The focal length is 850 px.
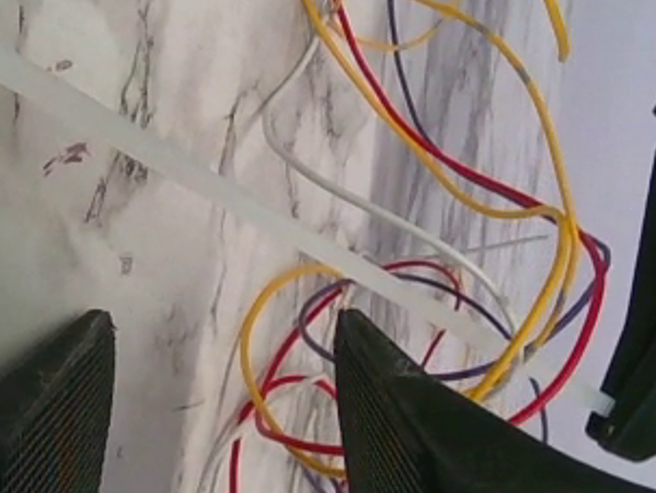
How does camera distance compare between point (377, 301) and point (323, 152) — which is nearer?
point (323, 152)

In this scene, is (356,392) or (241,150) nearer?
(356,392)

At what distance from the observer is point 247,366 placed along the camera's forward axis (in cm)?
19.9

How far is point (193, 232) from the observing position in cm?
17.9

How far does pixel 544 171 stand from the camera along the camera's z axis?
0.68 meters

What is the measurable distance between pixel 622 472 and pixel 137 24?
2.127 feet

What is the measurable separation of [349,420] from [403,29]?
0.19 m

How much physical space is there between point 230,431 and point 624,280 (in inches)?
22.94

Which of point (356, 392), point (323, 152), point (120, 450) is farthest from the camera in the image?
point (323, 152)

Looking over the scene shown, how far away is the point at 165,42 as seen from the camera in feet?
0.52

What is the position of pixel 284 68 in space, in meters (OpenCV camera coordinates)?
(-0.011, -0.045, 0.211)

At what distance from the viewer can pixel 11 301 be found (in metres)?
0.13

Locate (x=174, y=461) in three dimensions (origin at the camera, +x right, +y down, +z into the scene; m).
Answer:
(-0.033, 0.047, 0.182)

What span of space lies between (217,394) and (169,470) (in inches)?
0.91

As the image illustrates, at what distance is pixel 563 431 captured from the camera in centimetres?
71.7

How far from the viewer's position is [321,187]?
244mm

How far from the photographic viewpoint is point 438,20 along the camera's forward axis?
1.115 ft

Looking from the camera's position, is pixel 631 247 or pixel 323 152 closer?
pixel 323 152

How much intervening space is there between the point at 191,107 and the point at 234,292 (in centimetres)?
4.9

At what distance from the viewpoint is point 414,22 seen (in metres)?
0.31

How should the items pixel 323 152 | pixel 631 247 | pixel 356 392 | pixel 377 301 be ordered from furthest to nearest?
1. pixel 631 247
2. pixel 377 301
3. pixel 323 152
4. pixel 356 392

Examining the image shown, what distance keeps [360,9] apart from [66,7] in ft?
0.46

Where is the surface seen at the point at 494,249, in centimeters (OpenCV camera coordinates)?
(9.8, 0.2, 51.8)
